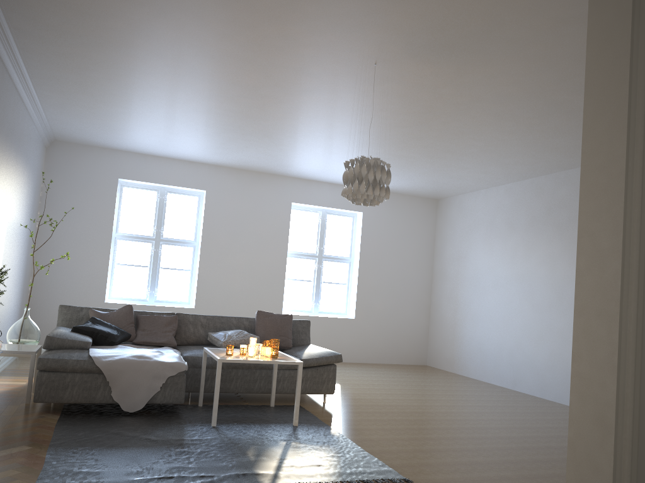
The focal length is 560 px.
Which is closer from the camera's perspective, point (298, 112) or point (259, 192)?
point (298, 112)

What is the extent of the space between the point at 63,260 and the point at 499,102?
228 inches

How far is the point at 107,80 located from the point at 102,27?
113cm

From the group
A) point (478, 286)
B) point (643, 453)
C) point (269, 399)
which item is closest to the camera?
point (643, 453)

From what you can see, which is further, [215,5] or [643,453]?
[215,5]

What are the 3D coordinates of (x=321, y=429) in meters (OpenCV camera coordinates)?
(-0.01, 1.39, 4.32)

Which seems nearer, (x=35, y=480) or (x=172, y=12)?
(x=35, y=480)

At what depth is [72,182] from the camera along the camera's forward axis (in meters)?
7.49

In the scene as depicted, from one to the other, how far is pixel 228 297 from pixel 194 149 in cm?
220

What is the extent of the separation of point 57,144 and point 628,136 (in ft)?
24.6

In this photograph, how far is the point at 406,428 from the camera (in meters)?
4.62

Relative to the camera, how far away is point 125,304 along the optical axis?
7.66 m

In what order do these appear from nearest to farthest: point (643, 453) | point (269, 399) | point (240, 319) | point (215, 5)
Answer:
1. point (643, 453)
2. point (215, 5)
3. point (269, 399)
4. point (240, 319)

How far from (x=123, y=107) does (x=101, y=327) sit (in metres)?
2.29

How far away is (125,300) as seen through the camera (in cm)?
785

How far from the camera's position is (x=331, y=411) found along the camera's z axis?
16.5 feet

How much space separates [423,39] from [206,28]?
4.80 ft

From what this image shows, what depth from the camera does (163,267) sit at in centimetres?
810

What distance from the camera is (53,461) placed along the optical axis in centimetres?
311

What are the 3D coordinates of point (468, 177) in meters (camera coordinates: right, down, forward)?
(1.98, -1.00, 7.59)

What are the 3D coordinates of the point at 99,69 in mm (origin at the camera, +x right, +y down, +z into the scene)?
(-1887, -1531, 4720)

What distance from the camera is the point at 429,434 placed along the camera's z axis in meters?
4.49

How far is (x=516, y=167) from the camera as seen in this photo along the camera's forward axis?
271 inches
